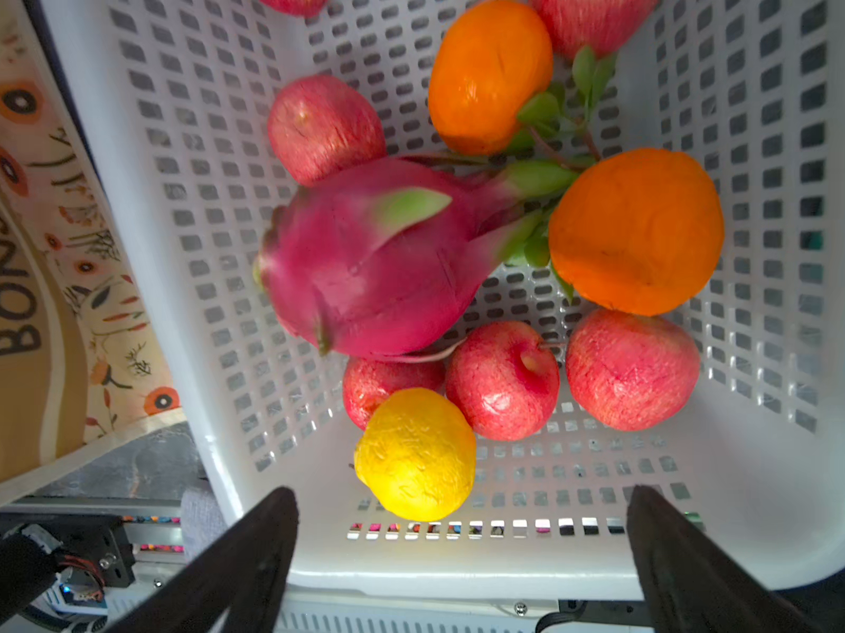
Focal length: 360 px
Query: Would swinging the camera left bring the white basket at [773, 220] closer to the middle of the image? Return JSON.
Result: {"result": "no"}
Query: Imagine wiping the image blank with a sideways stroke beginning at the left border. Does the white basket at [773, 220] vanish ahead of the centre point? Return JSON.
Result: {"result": "no"}
